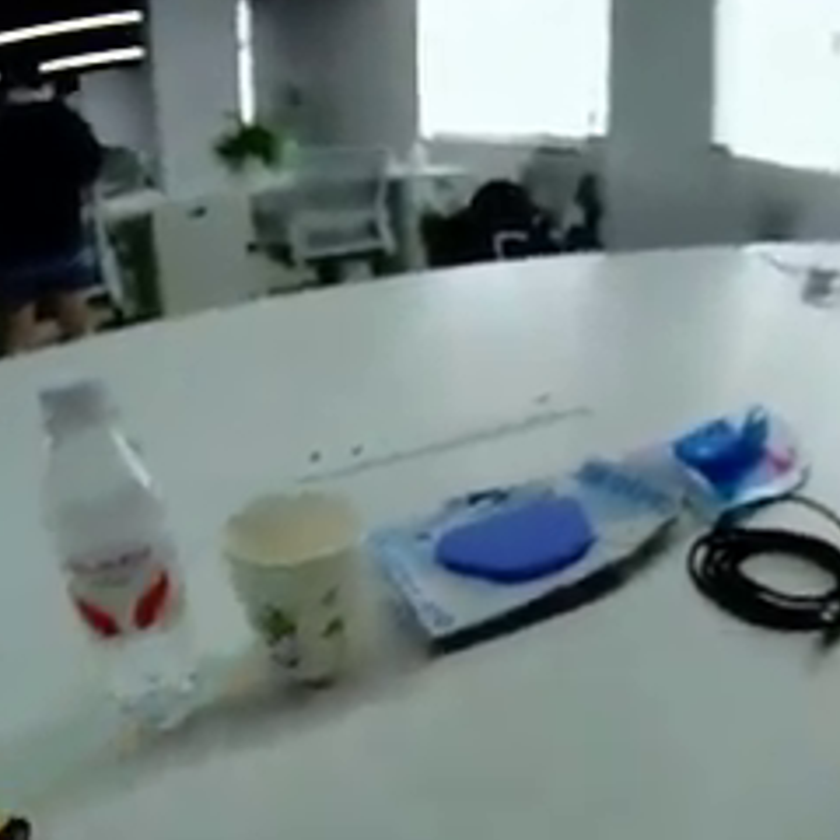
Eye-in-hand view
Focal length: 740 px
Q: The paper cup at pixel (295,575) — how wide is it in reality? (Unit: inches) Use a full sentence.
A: The paper cup at pixel (295,575) has a width of 2.4 inches.
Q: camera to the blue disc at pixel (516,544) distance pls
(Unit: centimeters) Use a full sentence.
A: The blue disc at pixel (516,544) has a depth from the camera of 46.1 centimeters.
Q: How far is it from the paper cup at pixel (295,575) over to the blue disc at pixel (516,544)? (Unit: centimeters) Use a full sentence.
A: The vector from the paper cup at pixel (295,575) to the blue disc at pixel (516,544) has a length of 17.3 centimeters.
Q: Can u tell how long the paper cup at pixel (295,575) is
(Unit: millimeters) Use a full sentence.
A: The estimated length of the paper cup at pixel (295,575) is 99 millimeters.
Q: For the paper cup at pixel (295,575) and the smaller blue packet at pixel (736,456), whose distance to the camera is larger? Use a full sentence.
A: Between the paper cup at pixel (295,575) and the smaller blue packet at pixel (736,456), the more distant from the lens is the smaller blue packet.
